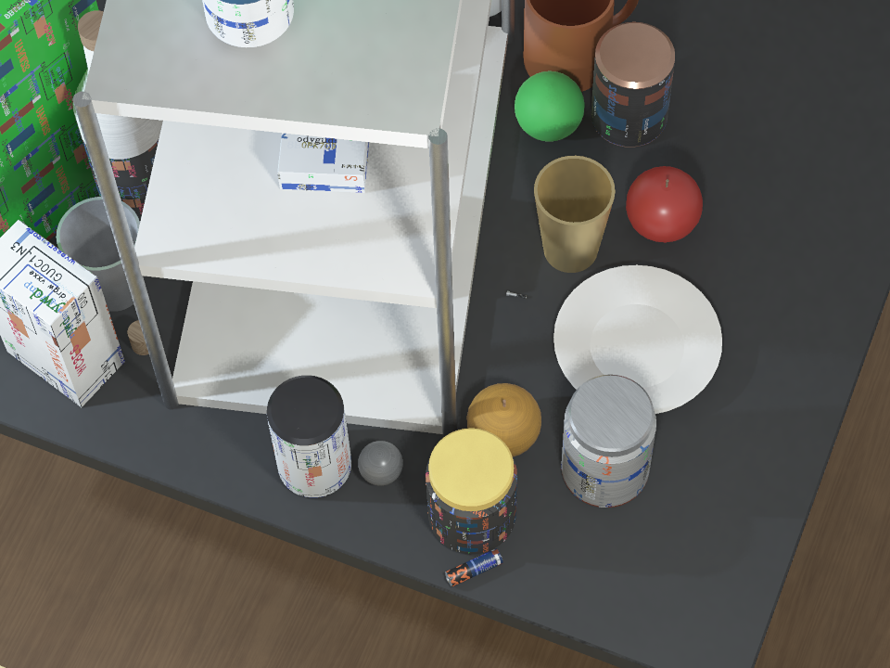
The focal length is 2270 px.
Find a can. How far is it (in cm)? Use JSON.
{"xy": [632, 83], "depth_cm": 208.5}
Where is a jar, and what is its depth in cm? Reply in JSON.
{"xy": [608, 441], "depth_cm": 190.8}
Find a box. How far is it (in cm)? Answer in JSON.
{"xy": [55, 315], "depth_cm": 192.4}
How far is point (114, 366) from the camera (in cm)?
207.4
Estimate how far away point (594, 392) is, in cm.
192.9
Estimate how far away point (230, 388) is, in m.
2.053
